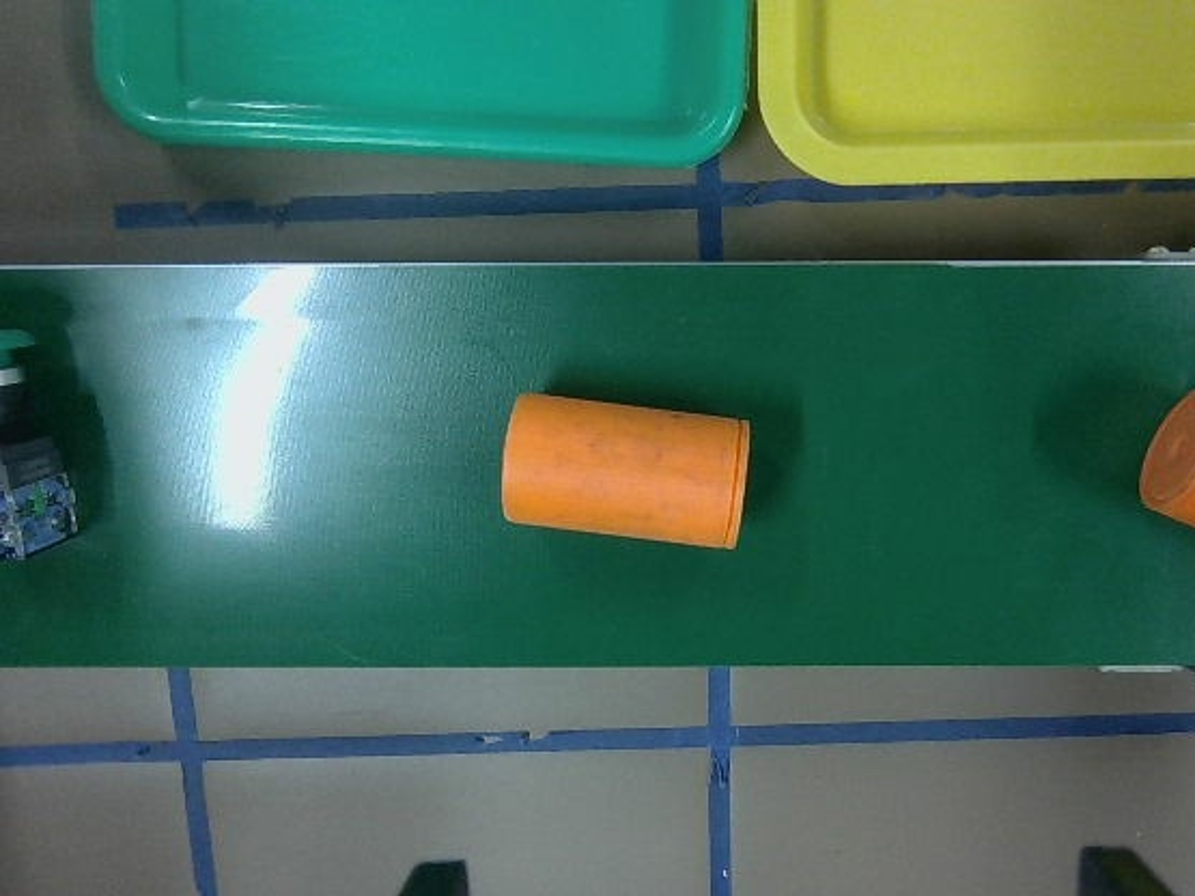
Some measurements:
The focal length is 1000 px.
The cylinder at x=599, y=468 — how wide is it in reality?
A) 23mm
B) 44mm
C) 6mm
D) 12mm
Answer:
B
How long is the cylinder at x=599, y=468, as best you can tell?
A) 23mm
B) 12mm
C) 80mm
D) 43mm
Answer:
C
